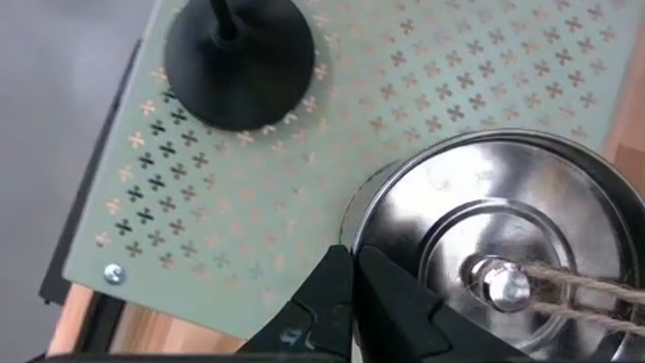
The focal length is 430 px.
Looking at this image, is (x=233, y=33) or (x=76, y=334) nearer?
(x=233, y=33)

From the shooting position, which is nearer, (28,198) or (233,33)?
(233,33)

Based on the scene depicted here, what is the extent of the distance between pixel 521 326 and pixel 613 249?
37mm

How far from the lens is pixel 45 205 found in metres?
1.13

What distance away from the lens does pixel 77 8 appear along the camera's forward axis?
1.19 meters

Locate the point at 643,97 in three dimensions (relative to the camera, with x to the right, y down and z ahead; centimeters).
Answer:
(25.1, -6.6, 34.2)

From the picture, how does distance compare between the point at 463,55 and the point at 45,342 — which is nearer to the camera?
the point at 463,55

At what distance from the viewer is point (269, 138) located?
7.85 inches

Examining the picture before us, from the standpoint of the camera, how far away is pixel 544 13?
0.21m

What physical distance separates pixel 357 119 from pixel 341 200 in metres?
0.04

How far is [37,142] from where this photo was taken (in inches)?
45.18

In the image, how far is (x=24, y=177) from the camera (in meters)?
1.14

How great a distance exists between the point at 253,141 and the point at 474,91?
4.14 inches

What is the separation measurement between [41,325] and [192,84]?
121.1 centimetres

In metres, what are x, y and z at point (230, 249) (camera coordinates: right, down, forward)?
(-0.042, 0.031, 0.195)

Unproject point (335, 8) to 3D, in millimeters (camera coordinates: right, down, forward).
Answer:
(6, -82, 208)

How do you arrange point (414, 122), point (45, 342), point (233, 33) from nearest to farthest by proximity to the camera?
point (233, 33), point (414, 122), point (45, 342)

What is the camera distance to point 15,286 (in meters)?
1.11

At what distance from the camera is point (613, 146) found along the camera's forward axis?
1.109 feet

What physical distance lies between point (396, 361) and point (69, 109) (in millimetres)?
1313

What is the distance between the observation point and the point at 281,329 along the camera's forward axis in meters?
0.06

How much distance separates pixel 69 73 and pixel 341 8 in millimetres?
1205

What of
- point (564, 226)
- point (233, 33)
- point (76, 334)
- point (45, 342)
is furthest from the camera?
point (45, 342)
